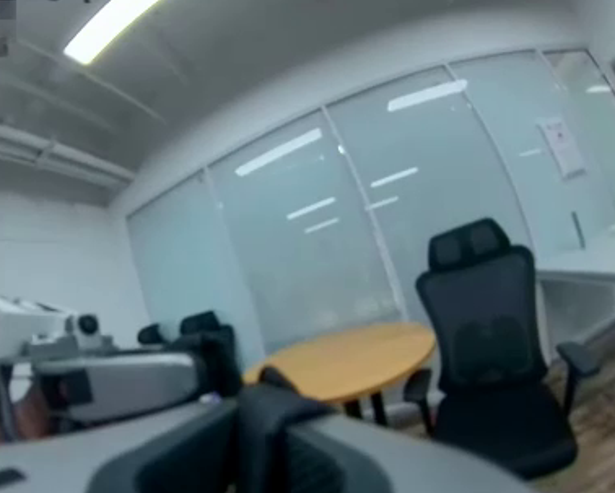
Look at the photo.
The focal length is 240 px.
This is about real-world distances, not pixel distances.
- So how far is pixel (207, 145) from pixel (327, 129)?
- About 104 centimeters
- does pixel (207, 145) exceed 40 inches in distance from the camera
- Yep
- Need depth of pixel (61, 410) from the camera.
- About 7 centimeters
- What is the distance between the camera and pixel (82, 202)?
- About 185 centimeters
